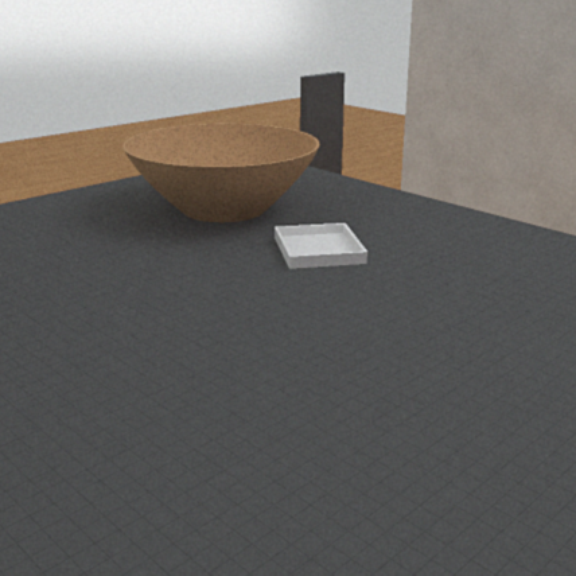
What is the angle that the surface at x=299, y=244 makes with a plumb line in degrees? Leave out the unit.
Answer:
90
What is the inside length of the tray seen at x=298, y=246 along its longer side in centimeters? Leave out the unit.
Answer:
6.6
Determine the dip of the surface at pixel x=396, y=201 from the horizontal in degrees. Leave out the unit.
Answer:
0
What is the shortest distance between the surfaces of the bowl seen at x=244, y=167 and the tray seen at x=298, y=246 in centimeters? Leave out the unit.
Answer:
3.3
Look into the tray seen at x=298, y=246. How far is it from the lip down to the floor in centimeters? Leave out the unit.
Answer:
0.8
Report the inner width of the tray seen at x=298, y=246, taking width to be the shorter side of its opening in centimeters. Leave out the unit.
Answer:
5.7
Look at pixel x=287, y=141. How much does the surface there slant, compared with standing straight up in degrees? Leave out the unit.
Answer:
30
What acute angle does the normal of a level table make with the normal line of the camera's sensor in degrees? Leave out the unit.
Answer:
66
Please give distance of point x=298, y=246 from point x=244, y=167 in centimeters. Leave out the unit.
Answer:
7.8
